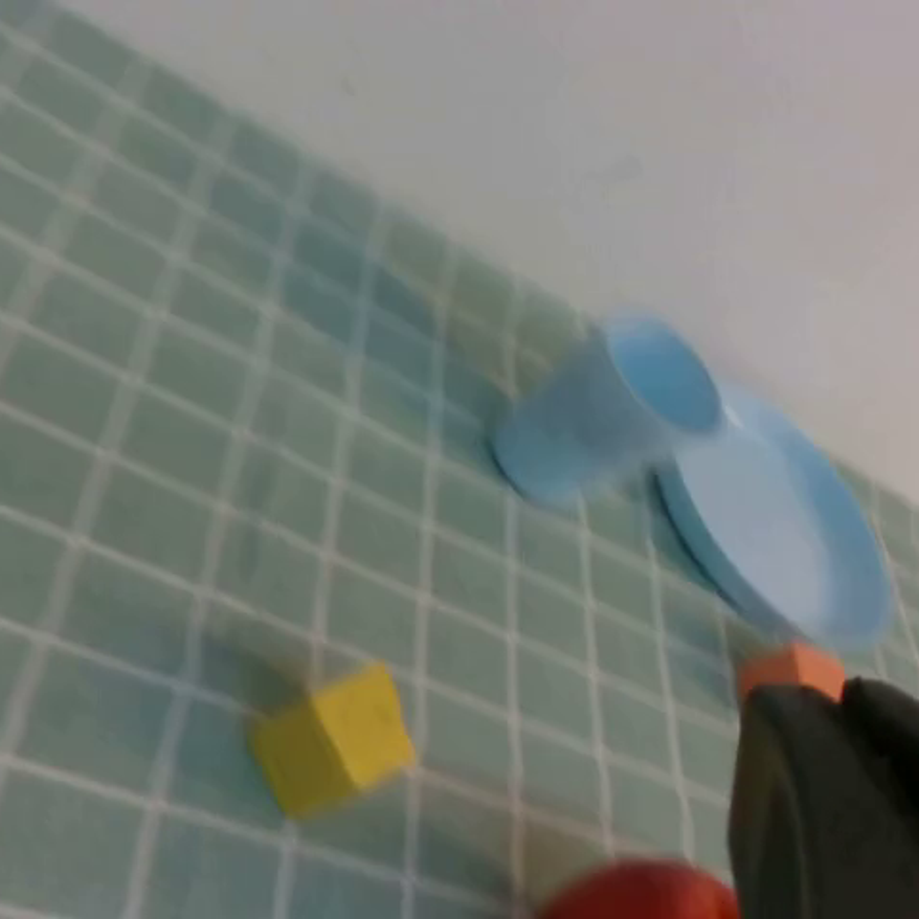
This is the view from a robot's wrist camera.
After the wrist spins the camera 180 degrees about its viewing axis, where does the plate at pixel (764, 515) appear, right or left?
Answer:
Left
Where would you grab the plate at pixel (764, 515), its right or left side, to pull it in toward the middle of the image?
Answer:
Left
